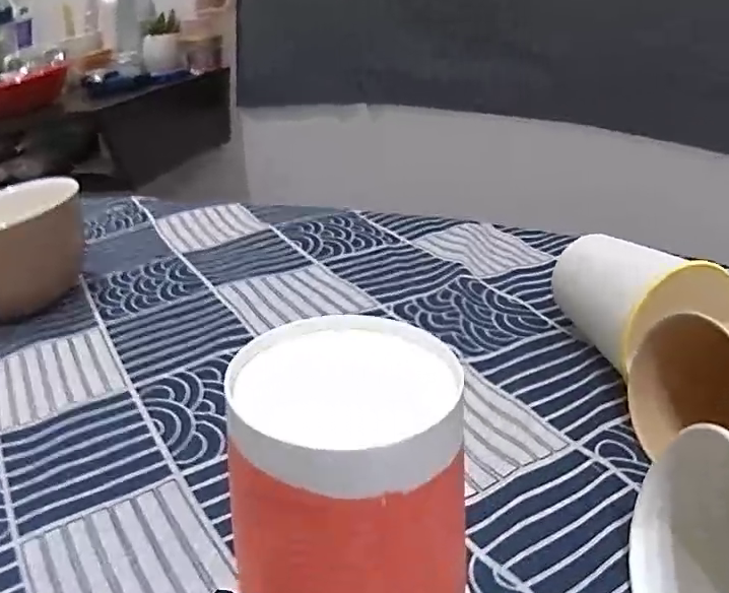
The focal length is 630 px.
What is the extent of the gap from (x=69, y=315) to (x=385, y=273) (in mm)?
207

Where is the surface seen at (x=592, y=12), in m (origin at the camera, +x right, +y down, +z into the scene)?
(0.317, -0.448, 0.838)

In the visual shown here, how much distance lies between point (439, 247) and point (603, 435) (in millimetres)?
219

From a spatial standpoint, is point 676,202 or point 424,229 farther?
point 676,202

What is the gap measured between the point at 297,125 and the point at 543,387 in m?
0.86

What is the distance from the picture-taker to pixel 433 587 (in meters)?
0.14

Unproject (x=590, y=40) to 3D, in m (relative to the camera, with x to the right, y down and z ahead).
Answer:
(0.319, -0.407, 0.856)

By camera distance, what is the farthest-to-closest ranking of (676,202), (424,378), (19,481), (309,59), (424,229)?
(309,59), (676,202), (424,229), (19,481), (424,378)

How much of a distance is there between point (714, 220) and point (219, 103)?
85.7cm

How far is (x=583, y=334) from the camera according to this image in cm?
33.8

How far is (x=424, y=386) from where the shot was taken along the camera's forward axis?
13.3cm

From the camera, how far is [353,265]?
418 millimetres

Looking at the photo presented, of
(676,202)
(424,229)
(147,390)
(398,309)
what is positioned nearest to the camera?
(147,390)

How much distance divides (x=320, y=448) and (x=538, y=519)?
0.13 m

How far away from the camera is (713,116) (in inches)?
33.00

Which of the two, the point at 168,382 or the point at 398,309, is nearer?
the point at 168,382

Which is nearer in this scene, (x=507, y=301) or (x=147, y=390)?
(x=147, y=390)

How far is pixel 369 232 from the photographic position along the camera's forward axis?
1.532 feet

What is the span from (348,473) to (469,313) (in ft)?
0.81

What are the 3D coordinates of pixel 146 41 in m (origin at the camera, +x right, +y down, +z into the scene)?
(-0.400, -0.468, 1.012)

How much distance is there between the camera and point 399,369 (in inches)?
5.46

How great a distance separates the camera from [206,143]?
1.04 meters

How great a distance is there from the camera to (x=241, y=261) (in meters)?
0.43
